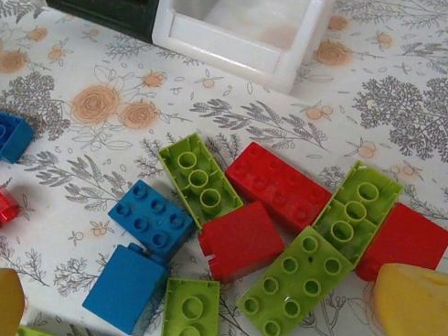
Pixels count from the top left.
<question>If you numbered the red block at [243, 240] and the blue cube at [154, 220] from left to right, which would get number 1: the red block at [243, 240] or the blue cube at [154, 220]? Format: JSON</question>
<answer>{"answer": "the blue cube"}</answer>
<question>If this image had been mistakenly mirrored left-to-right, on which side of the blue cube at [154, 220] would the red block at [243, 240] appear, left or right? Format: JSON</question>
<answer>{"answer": "left"}</answer>
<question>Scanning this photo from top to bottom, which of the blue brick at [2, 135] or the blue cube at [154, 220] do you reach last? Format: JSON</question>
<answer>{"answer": "the blue cube"}</answer>
